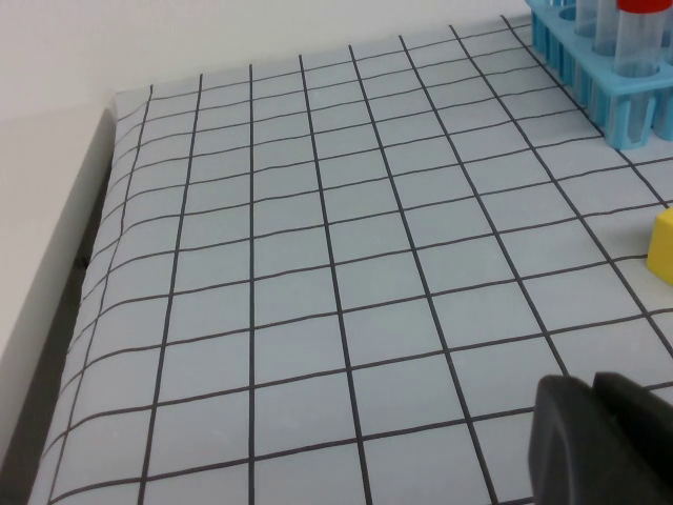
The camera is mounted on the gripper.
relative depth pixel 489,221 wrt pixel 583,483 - 29.5 cm.
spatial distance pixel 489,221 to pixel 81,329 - 24.3 cm.
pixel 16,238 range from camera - 45.6 cm.
